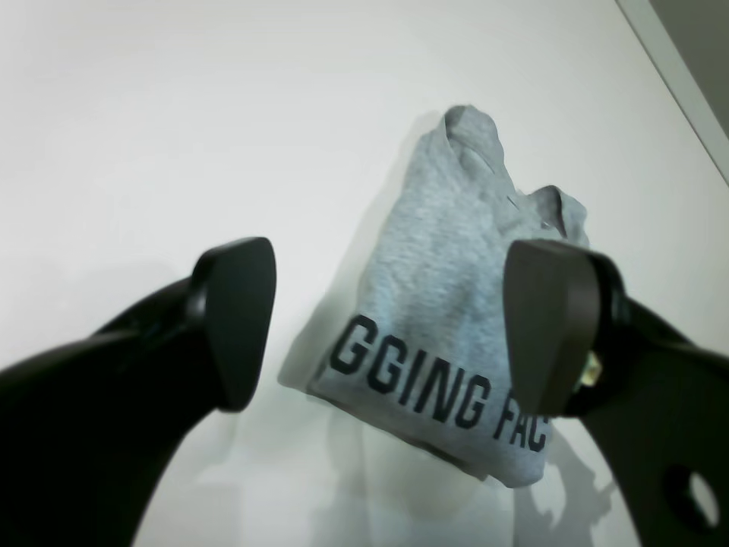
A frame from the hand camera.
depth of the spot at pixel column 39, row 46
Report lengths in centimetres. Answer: 21
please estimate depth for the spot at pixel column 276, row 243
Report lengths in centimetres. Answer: 25
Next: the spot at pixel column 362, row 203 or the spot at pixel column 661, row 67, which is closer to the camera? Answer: spot at pixel column 362, row 203
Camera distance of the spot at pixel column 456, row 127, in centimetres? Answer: 27
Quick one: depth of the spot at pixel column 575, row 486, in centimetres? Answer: 34
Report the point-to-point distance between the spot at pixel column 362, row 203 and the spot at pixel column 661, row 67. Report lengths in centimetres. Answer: 44
